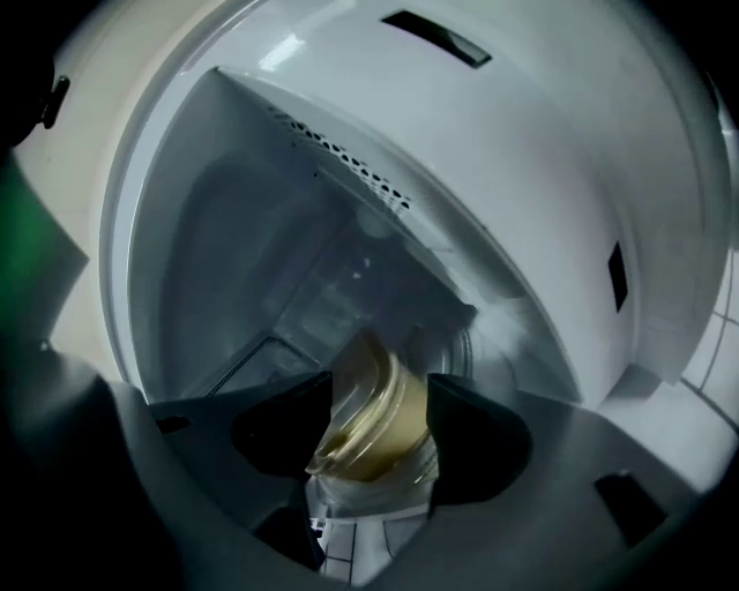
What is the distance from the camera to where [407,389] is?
0.102m

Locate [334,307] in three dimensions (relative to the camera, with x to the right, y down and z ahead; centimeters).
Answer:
(-6.9, 2.9, 30.2)

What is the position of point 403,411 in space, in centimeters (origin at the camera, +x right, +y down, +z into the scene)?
(1.9, 7.6, 9.7)

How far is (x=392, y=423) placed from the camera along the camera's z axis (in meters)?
0.093

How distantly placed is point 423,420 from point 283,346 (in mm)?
311

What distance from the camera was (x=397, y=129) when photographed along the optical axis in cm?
2.6

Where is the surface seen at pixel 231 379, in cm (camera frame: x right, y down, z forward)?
(-21.0, 13.0, 19.9)

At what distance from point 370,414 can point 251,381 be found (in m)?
0.245

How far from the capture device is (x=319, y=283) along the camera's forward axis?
11.45 inches

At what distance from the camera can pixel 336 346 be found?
1.061 ft

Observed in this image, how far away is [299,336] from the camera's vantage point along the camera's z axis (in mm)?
331

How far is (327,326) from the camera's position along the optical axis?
31.5cm

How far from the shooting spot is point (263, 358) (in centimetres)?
28.1

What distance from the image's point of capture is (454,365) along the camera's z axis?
0.407ft
